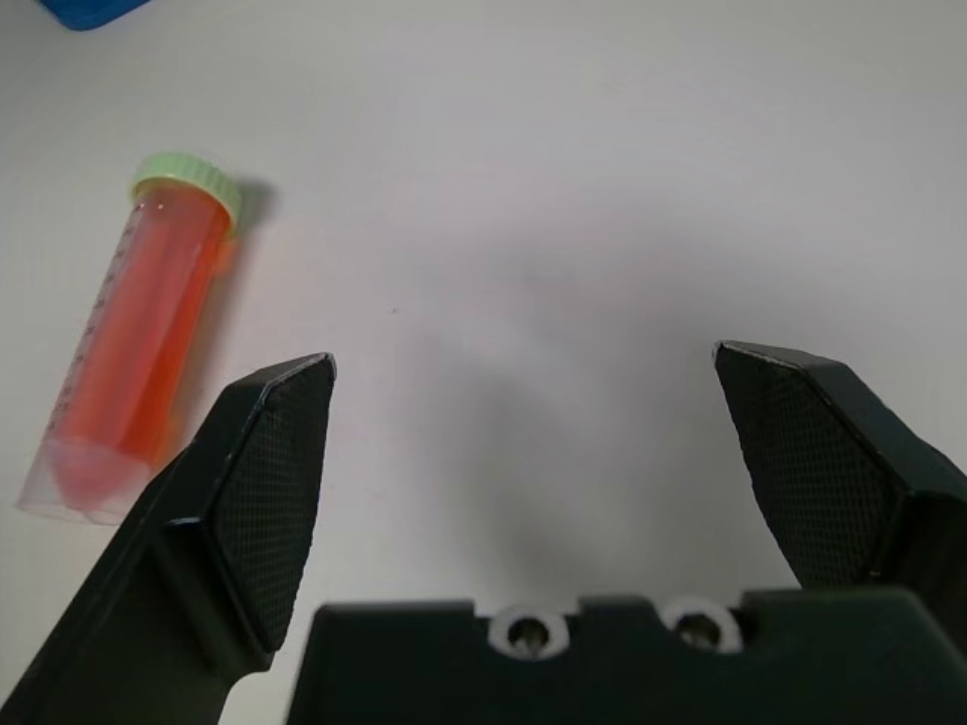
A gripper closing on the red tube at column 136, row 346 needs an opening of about 1 inch.
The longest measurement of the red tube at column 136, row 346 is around 5 inches.
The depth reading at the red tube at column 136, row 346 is 7 inches.
